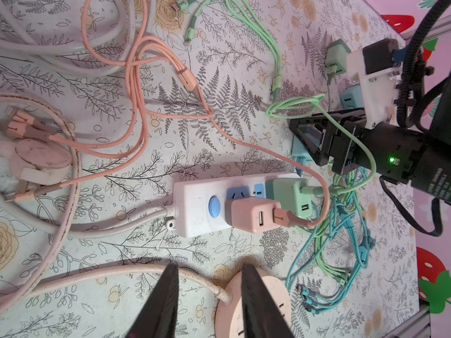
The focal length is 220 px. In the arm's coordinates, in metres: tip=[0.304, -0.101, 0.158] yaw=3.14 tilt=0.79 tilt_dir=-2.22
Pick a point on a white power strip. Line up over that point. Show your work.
White power strip: at (201, 197)
Where the gripper would land: (130, 223)
Error right in the picture: about 0.064 m
Error up in the picture: about 0.021 m
Picture right, in the arm's axes = (cos(yaw), sin(yaw)) = (cos(3.14), sin(3.14)) = (-1.000, 0.002)
Picture up, in the arm's axes = (-sin(yaw), cos(yaw)) = (-0.002, -1.000)
Move = error right * picture right + error up * picture up = 0.064 * (-1.000, 0.002) + 0.021 * (-0.002, -1.000) = (-0.064, -0.021) m
Goal = tip + move = (0.304, -0.101) + (-0.064, -0.021) = (0.240, -0.122) m
Distance to move = sqrt((-0.064)^2 + (-0.021)^2) = 0.067 m
Already lined up (within 0.02 m)? 0.067 >= 0.02, so no
